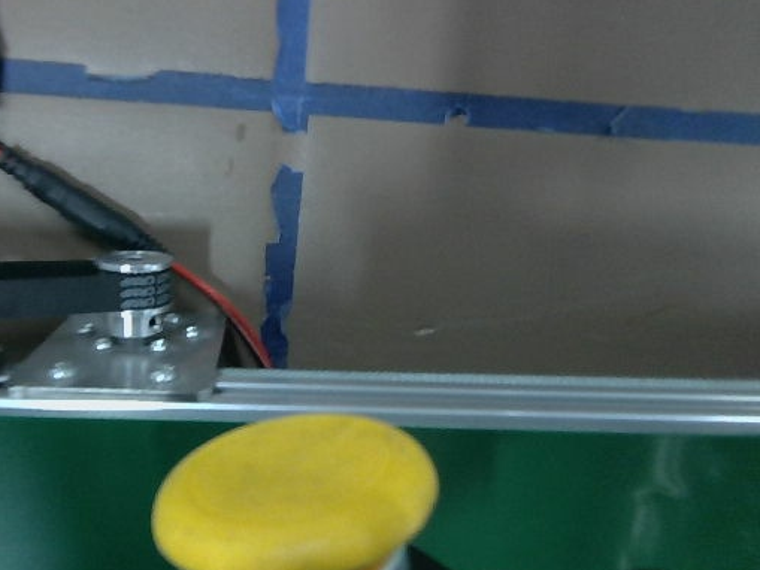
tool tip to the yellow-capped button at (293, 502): 5 cm
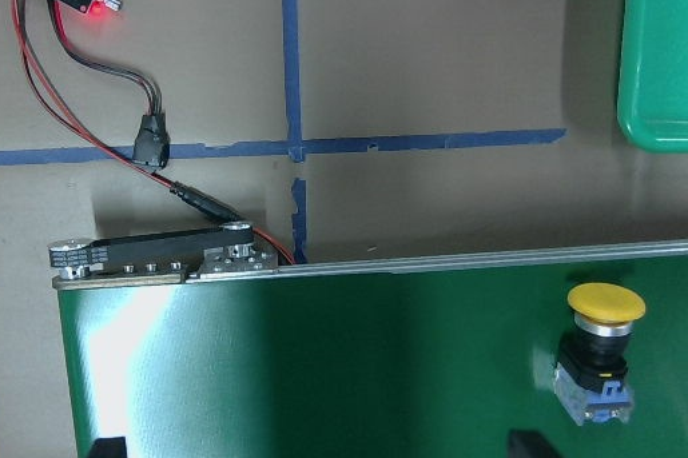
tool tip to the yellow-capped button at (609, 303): 27 cm
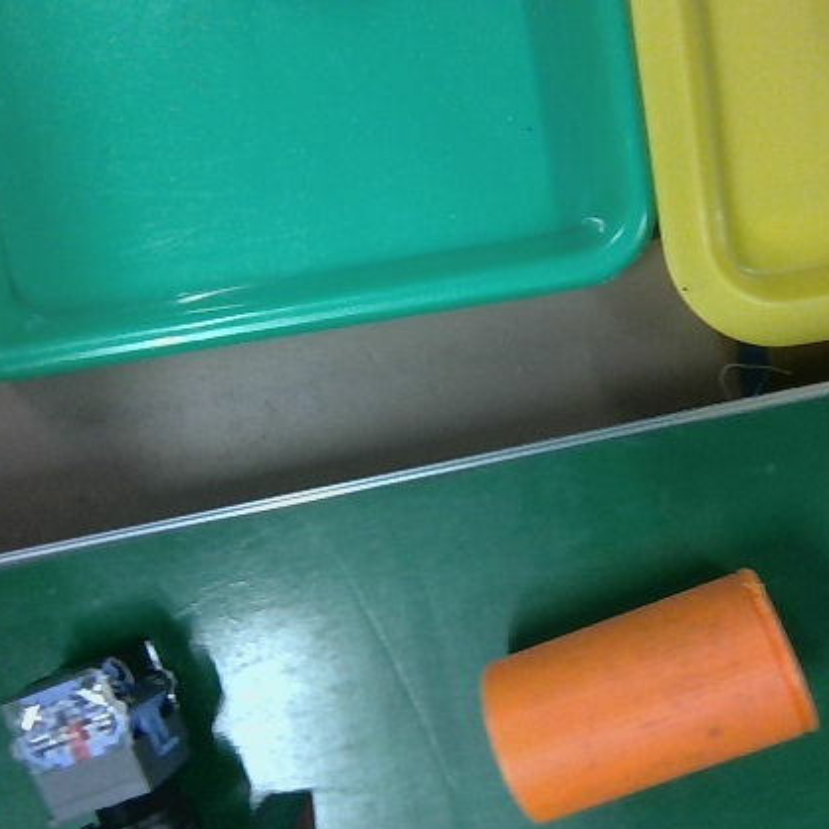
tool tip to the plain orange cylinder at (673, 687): 8 cm
